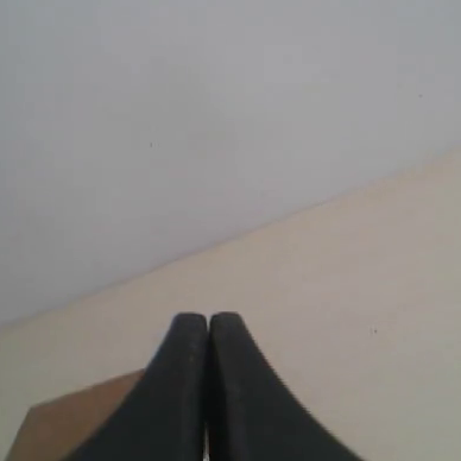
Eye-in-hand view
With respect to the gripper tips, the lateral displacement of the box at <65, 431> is 9 centimeters to the left.
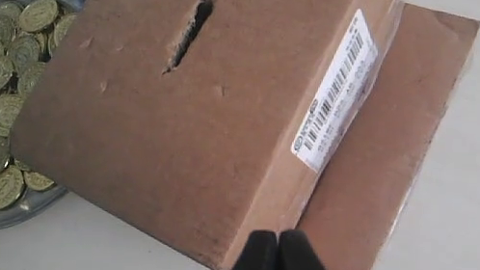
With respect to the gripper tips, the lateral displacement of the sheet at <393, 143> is 8 centimeters to the right.
